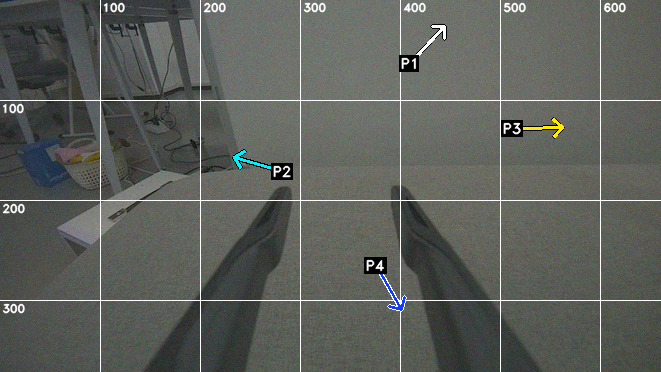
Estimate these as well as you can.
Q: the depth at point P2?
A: Maybe 73.9 centimeters.
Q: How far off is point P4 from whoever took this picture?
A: I'd estimate 20.9 centimeters.
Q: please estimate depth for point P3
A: Around 58.3 centimeters.
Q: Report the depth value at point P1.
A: 50.5 centimeters or so.
